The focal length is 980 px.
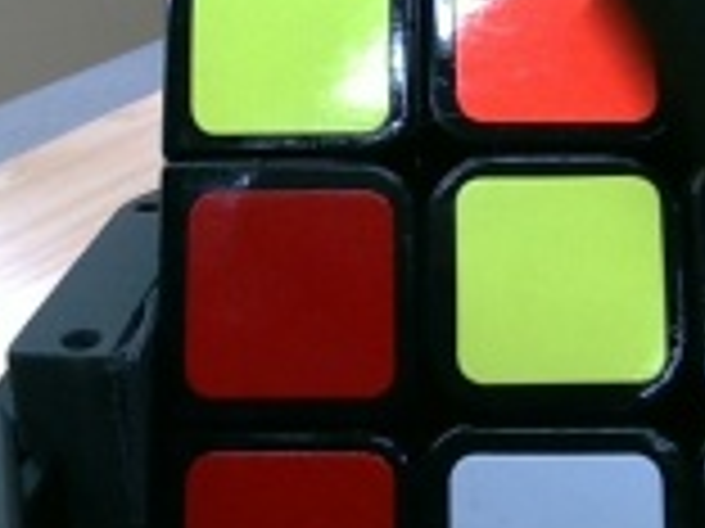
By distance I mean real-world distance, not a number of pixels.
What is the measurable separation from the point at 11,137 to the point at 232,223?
2.145 m

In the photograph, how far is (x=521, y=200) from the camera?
76 millimetres

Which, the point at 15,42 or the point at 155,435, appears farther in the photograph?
the point at 15,42

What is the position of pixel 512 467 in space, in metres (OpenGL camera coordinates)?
(0.012, -0.015, -0.074)

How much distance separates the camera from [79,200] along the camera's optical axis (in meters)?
0.468

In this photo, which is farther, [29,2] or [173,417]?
[29,2]

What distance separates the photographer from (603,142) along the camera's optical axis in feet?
0.246

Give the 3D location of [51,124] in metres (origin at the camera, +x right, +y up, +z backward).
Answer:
(-0.643, 0.303, -2.145)

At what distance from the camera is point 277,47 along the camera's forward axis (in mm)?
79

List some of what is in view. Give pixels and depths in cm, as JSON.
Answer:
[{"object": "cube", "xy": [562, 304], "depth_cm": 7.5}]

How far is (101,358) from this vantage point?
72 mm

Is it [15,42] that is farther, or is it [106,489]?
[15,42]

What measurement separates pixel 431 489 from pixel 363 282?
17 millimetres

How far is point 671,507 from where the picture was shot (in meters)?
0.072

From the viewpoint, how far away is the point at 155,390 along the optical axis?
78mm

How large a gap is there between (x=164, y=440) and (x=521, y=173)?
35mm

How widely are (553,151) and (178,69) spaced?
0.031 meters

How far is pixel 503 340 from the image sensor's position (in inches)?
2.95
